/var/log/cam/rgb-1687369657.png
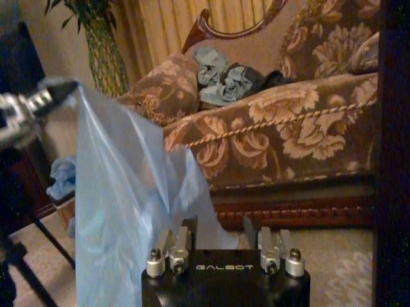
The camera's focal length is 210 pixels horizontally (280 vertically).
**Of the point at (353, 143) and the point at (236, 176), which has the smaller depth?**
The nearer one is the point at (353, 143).

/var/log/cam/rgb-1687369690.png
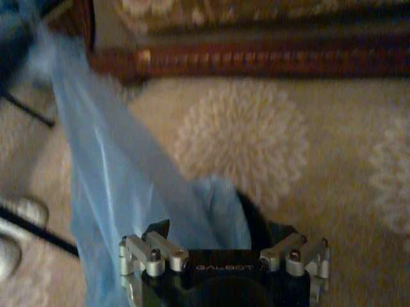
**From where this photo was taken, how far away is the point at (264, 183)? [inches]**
Roughly 23.6 inches.

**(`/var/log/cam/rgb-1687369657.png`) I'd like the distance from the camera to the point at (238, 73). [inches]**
Roughly 53.4 inches from the viewpoint.

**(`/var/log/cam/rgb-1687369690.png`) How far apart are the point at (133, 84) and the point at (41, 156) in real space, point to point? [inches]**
I get 17.2 inches.

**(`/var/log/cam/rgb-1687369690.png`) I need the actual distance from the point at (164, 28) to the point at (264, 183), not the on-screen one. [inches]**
About 17.9 inches.

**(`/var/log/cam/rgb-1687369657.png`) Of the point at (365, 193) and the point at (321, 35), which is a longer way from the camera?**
It would be the point at (321, 35).

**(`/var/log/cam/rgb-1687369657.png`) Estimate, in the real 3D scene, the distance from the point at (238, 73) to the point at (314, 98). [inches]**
About 28.5 inches, straight-line.

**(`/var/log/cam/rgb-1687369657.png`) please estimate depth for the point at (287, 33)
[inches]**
I'd estimate 48.1 inches.

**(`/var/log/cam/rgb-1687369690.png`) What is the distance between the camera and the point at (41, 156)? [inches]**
It's about 33.3 inches away.

